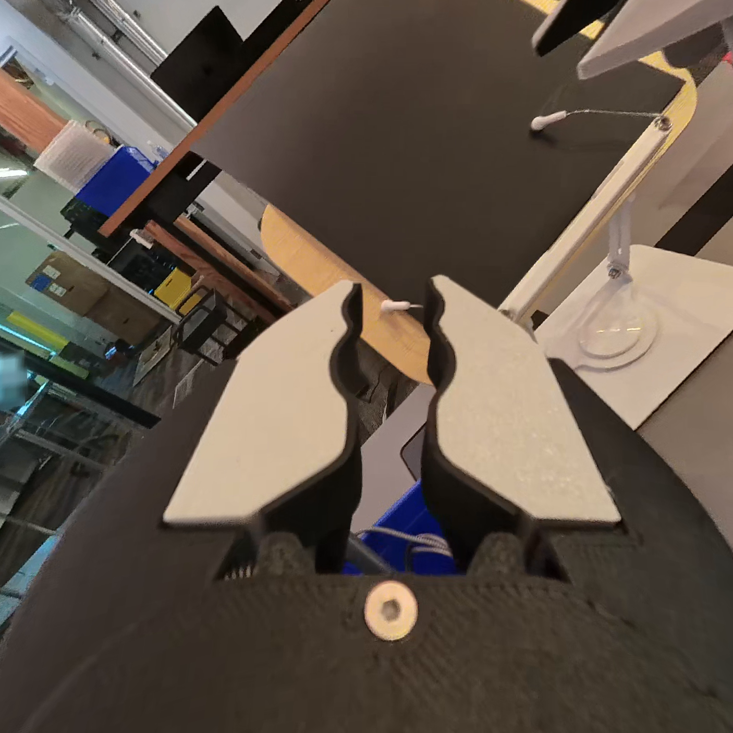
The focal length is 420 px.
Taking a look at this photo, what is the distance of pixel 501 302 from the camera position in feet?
0.997

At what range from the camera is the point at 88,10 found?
10.251 feet

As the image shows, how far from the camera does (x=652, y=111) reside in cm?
29.6

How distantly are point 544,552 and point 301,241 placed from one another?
0.329m

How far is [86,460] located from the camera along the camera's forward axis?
3.366 metres

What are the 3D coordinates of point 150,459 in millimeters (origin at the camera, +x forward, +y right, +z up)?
(76, -36, -15)

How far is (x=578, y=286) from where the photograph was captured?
0.481m

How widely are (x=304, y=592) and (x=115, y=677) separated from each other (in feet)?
0.065

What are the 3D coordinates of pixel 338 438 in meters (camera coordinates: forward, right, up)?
(0.077, -0.005, -0.012)

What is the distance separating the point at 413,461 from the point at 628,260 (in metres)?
0.334

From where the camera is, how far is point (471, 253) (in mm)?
314

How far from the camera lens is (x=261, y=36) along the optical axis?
1250mm

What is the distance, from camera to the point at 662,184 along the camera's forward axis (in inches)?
18.73

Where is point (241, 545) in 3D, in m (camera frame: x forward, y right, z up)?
(0.066, -0.018, -0.025)

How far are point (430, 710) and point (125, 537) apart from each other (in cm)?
4.6

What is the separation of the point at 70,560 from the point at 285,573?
30 millimetres

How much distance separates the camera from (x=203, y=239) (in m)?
2.407
